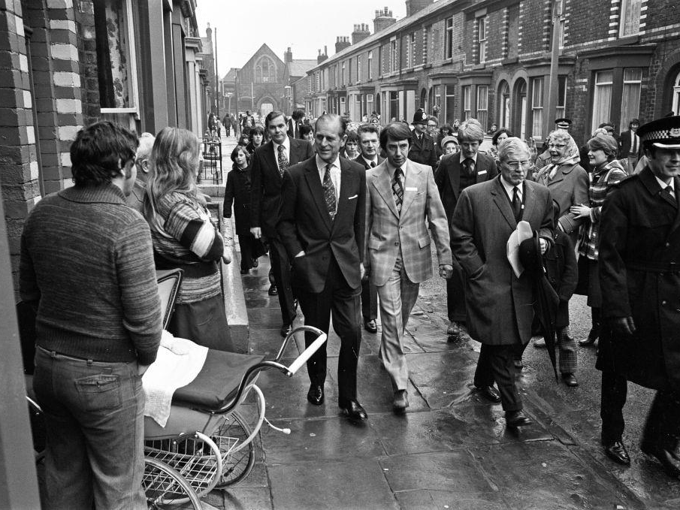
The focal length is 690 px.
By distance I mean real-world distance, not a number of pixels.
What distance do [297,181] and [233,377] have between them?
186cm

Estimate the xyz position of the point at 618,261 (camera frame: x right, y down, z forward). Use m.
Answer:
(1.68, 0.04, 4.13)

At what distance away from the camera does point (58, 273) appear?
256 cm

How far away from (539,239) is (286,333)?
280 centimetres

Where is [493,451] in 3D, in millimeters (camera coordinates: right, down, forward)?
(973, 1245, 4356)

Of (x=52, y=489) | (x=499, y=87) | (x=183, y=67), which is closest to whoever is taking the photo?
(x=52, y=489)

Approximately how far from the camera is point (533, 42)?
24504 mm

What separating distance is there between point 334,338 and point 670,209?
3418 mm

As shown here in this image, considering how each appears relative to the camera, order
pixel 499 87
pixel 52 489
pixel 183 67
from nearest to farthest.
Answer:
1. pixel 52 489
2. pixel 183 67
3. pixel 499 87

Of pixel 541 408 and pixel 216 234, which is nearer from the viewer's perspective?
pixel 216 234

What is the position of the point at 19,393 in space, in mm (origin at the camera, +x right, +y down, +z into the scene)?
(-906, 391, 1941)

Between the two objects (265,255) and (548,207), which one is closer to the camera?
(548,207)

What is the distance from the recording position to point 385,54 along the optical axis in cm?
4681

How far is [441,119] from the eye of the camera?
112 feet

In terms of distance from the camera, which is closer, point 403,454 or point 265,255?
point 403,454

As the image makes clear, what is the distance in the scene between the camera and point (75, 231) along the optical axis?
8.23 ft

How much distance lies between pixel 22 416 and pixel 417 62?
131 ft

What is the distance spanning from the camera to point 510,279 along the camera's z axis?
4.67m

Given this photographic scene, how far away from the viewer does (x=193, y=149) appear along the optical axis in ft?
12.2

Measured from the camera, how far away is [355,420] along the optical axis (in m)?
4.71

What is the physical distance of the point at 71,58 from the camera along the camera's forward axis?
5022 millimetres

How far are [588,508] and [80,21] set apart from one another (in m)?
5.69

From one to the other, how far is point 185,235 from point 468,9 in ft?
98.6
